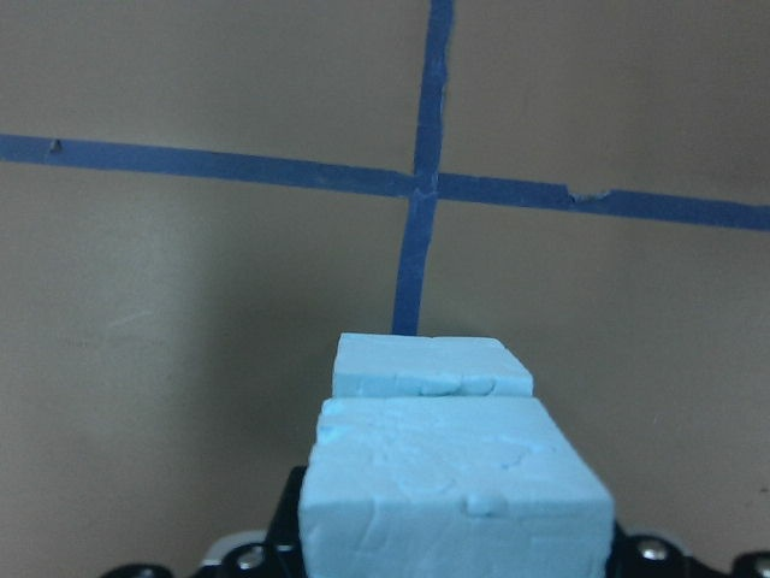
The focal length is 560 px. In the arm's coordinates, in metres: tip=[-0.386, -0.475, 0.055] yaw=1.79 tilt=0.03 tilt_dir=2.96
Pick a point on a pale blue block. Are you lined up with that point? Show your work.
Pale blue block: pixel (451, 499)
Spot straight below the gripper: (418, 422)
Offset right in the picture: about 0.000 m
Offset up in the picture: about 0.020 m (as if seen from straight overhead; perspective puts the point's pixel below the landing spot)
Picture right, in the arm's axes = (cos(yaw), sin(yaw)) = (cos(1.79), sin(1.79)) = (-0.217, 0.976)
Picture up, in the arm's axes = (-sin(yaw), cos(yaw)) = (-0.976, -0.217)
Move = offset right * picture right + offset up * picture up = 0.000 * (-0.217, 0.976) + 0.020 * (-0.976, -0.217) = (-0.020, -0.004) m
Goal = tip + move = (-0.386, -0.475) + (-0.020, -0.004) = (-0.406, -0.479) m
Distance to move = sqrt((-0.020)^2 + (-0.004)^2) = 0.02040 m
Lined up (within 0.02 m)? 0.02040 >= 0.02, so no
